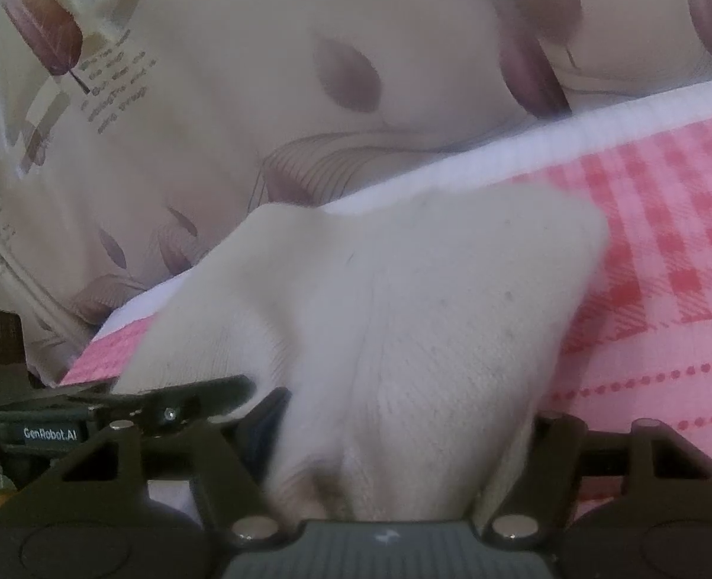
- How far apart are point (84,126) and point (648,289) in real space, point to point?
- 61.7cm
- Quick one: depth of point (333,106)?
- 37.9cm
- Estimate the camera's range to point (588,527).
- 5.1cm
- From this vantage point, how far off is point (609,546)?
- 4.6cm
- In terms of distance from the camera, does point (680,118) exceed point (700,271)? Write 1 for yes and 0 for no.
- 1
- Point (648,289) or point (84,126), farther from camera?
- point (84,126)
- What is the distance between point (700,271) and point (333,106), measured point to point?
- 33.1cm
